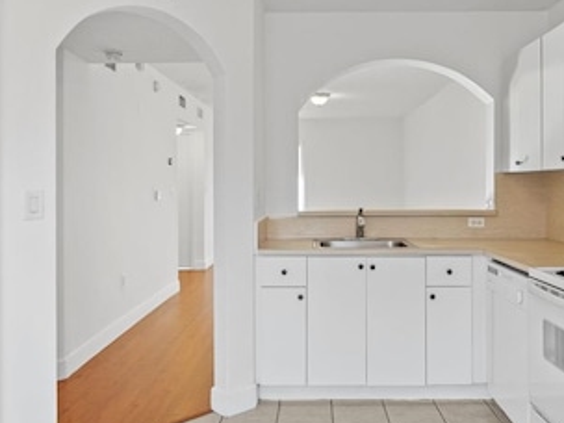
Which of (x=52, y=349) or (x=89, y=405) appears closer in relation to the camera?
(x=52, y=349)

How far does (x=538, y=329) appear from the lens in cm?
239

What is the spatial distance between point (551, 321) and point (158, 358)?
115 inches

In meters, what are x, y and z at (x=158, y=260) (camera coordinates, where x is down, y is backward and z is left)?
(0.51, -6.16, 1.28)

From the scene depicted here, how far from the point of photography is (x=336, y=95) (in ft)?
27.9

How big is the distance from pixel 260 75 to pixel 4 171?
1.75 metres

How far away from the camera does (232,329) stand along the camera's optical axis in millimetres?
3295

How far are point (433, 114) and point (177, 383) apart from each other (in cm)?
637

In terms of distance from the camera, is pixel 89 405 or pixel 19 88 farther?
pixel 89 405

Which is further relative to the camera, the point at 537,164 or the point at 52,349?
the point at 537,164

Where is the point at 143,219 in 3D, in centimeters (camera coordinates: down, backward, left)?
(7, -565, 132)

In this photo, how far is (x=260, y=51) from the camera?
369 centimetres

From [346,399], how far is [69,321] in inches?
77.6

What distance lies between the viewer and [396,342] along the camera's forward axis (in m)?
3.35

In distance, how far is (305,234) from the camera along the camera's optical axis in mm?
4060

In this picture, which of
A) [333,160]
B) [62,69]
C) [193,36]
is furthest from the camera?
[333,160]

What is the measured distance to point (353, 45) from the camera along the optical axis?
3.89 meters

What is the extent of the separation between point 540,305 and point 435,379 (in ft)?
3.79

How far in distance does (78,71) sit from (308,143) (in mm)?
7817

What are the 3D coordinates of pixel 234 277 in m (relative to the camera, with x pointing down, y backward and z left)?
(0.37, -3.30, 0.26)

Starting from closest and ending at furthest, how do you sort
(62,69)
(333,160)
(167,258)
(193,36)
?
(193,36)
(62,69)
(167,258)
(333,160)

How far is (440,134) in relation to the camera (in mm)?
8325

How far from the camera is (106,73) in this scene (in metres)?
4.68
